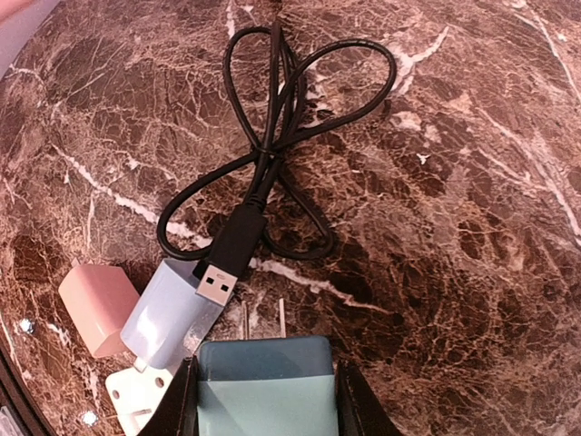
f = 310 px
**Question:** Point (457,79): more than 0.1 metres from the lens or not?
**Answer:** Yes.

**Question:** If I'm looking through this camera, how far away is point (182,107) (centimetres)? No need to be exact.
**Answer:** About 18 centimetres.

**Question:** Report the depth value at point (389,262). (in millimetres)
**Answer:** About 140 millimetres.

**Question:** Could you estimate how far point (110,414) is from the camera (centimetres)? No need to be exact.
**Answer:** About 16 centimetres.

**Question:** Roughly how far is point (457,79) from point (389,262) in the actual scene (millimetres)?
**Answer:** About 114 millimetres.

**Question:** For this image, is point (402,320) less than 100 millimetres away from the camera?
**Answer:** No.

